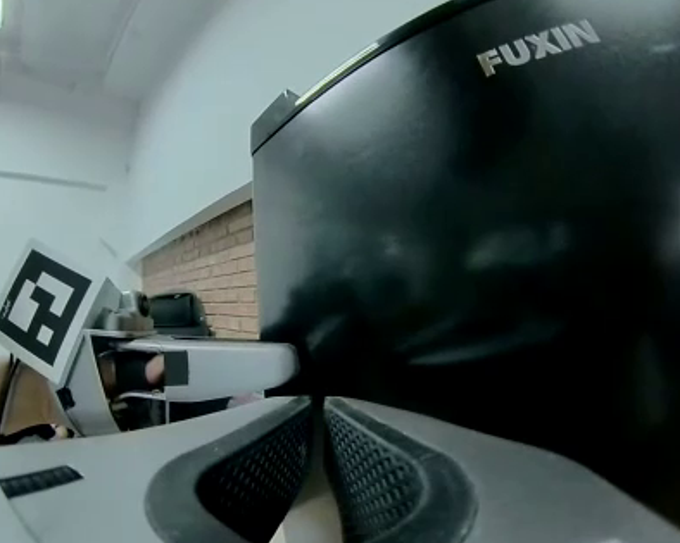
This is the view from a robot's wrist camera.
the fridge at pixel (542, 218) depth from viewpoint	0.086 m
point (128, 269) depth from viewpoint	1.959 m
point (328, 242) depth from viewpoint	0.151 m
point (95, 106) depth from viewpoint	1.658 m
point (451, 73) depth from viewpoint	0.101 m
